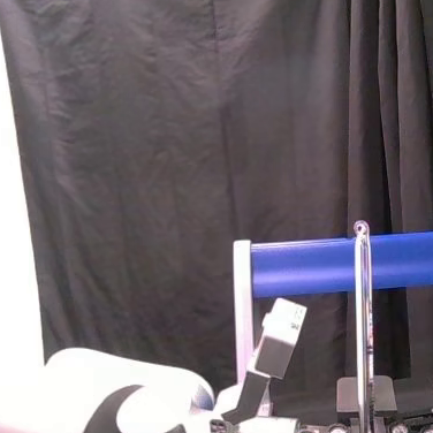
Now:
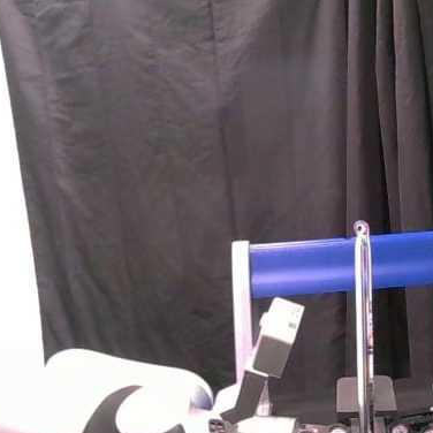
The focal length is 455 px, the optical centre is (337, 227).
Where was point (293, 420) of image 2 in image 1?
[294, 421]
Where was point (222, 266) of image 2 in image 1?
[223, 265]
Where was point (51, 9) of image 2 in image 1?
[52, 6]
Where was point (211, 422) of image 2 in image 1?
[212, 422]
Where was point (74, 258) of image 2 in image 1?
[74, 256]
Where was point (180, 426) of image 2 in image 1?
[181, 426]
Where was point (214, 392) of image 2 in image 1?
[216, 392]
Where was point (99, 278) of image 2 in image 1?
[99, 275]
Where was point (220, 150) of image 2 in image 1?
[221, 148]
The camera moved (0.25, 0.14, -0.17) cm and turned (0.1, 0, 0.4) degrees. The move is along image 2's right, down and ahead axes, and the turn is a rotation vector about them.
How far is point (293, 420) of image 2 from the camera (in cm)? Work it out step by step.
Same point in image 1: (294, 421)
Lens distortion: small
With the camera's turn undone = (294, 421) rotated by (-0.1, 0, -0.4) degrees = (295, 422)
Parallax in x = 295 - 293 = 2 px, too small to triangulate
Estimated depth: about 39.0 cm
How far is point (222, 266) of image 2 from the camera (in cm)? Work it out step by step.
Same point in image 1: (223, 265)
Lens distortion: small
With the camera's turn undone = (223, 265) rotated by (-0.1, 0, -0.4) degrees = (223, 267)
Parallax in x = 223 - 222 = 1 px, too small to triangulate
Estimated depth: about 132.9 cm
